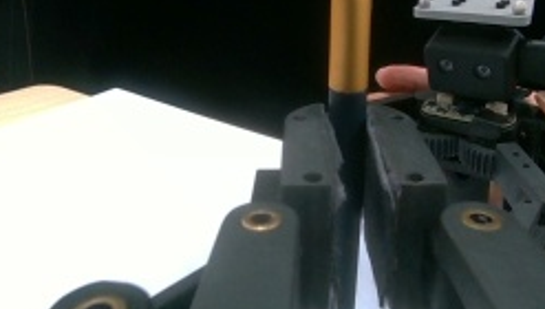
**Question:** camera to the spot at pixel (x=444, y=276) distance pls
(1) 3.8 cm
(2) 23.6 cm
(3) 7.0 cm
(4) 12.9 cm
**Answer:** (3)

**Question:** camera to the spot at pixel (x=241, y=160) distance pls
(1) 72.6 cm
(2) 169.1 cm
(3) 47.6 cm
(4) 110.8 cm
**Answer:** (3)

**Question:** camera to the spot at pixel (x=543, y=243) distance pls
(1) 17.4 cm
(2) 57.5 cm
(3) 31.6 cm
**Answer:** (1)

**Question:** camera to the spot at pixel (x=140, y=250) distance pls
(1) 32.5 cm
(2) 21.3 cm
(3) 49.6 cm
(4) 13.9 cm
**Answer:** (1)

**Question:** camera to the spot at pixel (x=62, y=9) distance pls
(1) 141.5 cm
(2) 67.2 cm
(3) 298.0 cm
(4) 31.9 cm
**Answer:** (1)

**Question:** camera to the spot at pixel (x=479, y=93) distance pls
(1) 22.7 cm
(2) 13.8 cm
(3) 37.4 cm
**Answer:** (1)

